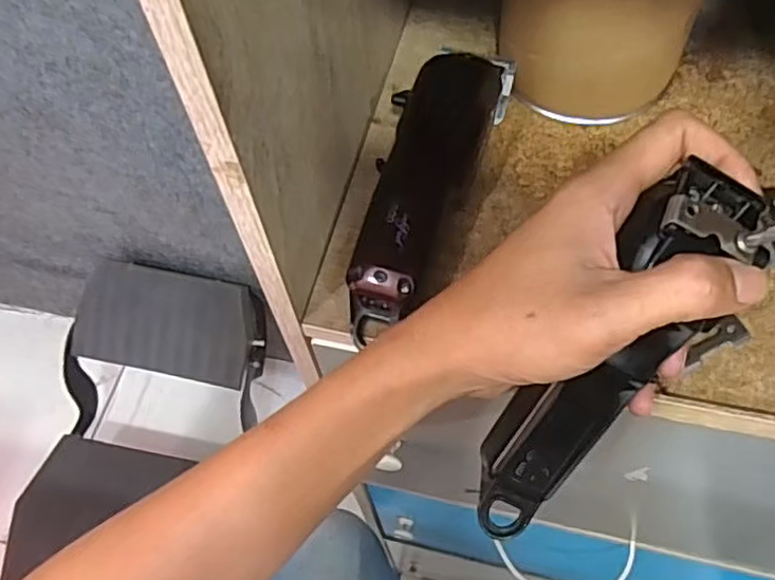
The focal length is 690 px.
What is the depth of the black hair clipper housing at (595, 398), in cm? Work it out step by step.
Edges: (733, 179), (501, 539)
Real size ≈ 17.8 cm
Apparent size = sqrt((733 - 501)^2 + (539 - 179)^2) = 428 px
Distance = focal length * real size / apparent size = 690 * 17.8 / 428 = 28.7 cm
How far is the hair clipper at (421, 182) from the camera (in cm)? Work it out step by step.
Edges: (454, 51), (363, 348)
Real size ≈ 15.8 cm
Apparent size = sqrt((454 - 363)^2 + (348 - 51)^2) = 311 px
Distance = focal length * real size / apparent size = 690 * 15.8 / 311 = 35.1 cm
